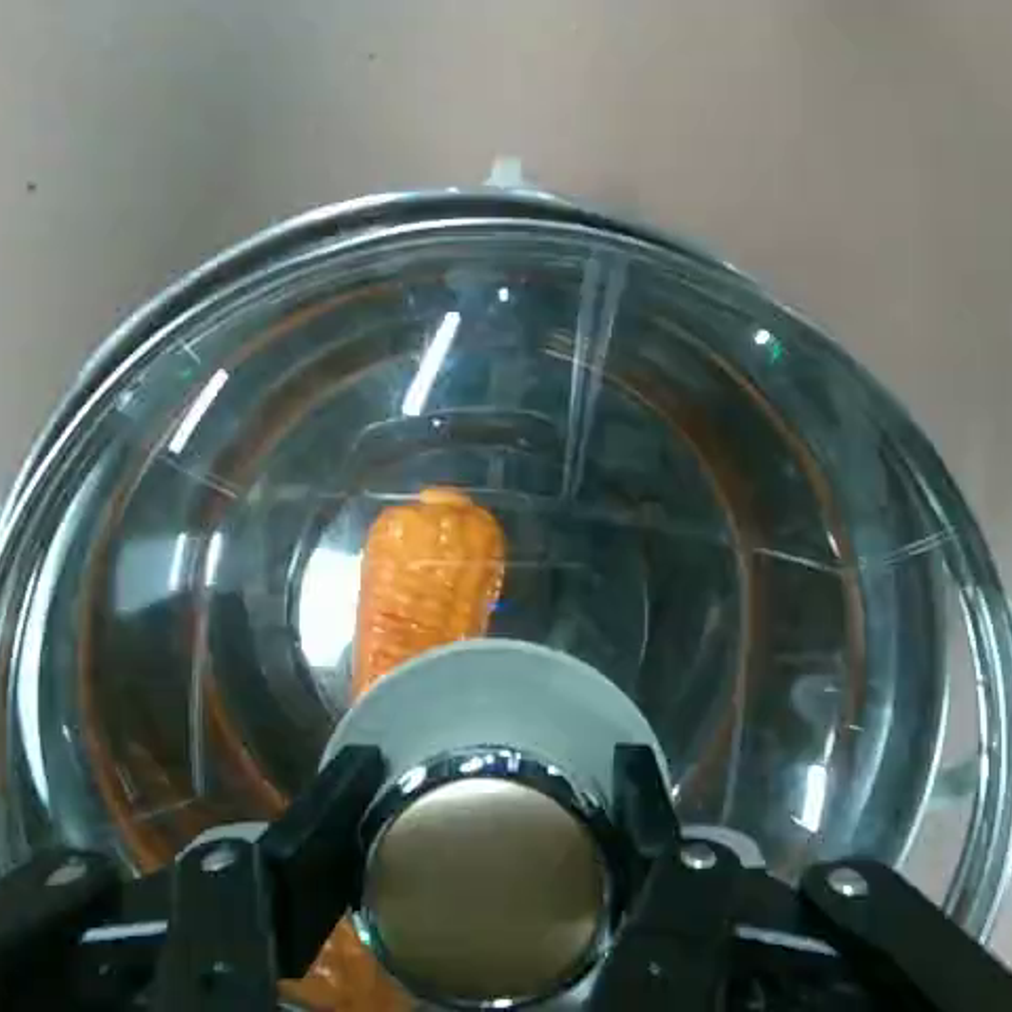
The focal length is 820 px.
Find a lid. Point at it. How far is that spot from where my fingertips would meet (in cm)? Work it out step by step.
Where the fingertips would meet: at (498, 783), depth ≈ 15.6 cm
Lid: at (648, 479), depth ≈ 26.0 cm
Ahead = object depth - fingertip depth = 26.0 - 15.6 = 10.4 cm
Right of the fingertips ≈ 4.2 cm
Down from the fingertips ≈ -6.3 cm
Total distance = sqrt(ahead^2 + right^2 + down^2) = sqrt(10.4^2 + 4.2^2 + (-6.3)^2) = 12.9 cm
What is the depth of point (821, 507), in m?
0.225
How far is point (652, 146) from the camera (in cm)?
32.9
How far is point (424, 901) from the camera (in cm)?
12.6
